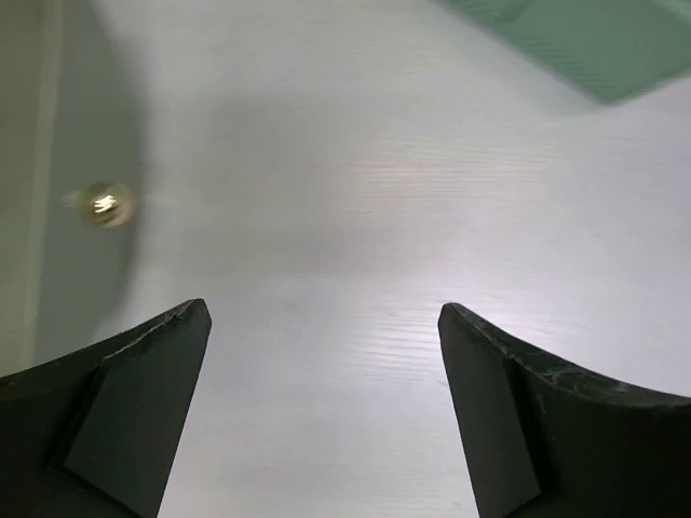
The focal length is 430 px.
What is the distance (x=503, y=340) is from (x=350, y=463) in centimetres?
22.2

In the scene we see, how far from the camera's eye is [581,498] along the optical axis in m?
0.067

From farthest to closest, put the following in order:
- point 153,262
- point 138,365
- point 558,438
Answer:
point 153,262, point 138,365, point 558,438

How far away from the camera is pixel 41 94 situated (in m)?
0.266

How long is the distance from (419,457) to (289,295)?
14.1cm

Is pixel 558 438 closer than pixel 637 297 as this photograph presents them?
Yes

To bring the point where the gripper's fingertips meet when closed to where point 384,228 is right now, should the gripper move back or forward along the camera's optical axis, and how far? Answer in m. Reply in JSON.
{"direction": "forward", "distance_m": 0.119}

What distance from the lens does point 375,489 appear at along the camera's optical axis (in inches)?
11.45

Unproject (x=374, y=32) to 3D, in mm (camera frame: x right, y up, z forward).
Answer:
(22, 139, 255)

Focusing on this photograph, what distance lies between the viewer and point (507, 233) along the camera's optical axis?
0.874 feet

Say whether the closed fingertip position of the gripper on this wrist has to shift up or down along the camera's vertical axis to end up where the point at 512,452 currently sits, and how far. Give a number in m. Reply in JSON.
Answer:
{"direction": "down", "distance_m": 0.023}

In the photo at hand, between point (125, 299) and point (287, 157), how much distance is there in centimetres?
14.3

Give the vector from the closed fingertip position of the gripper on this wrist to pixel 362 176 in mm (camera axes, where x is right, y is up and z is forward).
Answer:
(21, 71, 116)

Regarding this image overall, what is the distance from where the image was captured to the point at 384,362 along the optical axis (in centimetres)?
28.0

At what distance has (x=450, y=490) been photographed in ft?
0.947

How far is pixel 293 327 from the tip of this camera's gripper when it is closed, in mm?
134

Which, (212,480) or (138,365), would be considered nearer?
(138,365)

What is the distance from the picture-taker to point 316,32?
0.256 m

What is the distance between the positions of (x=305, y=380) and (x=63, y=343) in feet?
0.549

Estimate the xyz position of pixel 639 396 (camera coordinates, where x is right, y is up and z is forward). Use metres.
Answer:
(0.048, -0.021, 0.067)

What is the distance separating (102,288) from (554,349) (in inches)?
11.85

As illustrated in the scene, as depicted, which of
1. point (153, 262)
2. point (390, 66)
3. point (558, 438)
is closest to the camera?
point (558, 438)

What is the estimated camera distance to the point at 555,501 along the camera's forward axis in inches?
2.91

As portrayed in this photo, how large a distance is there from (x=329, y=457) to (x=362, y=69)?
0.833 feet

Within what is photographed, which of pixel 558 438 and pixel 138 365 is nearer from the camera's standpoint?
pixel 558 438

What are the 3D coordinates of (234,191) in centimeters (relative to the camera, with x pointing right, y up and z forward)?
(-6.5, 4.5, 27.0)

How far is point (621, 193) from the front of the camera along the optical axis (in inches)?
10.27
